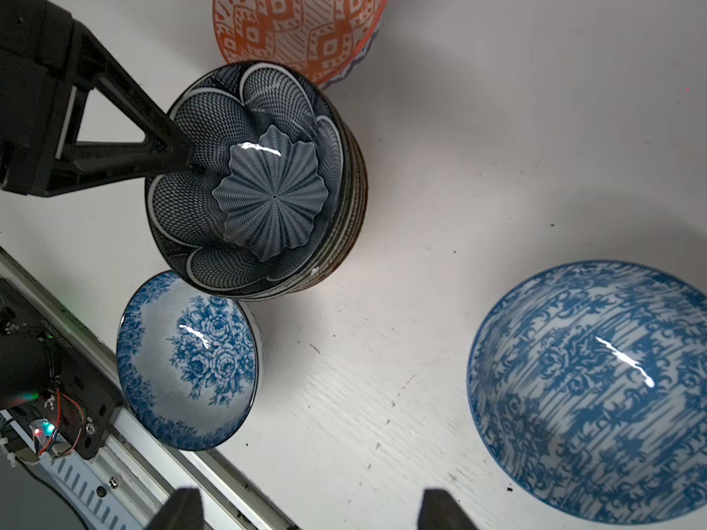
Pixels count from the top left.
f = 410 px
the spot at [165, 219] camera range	21.7 centimetres
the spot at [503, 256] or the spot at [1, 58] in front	the spot at [1, 58]
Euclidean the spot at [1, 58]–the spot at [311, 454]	28.1 centimetres
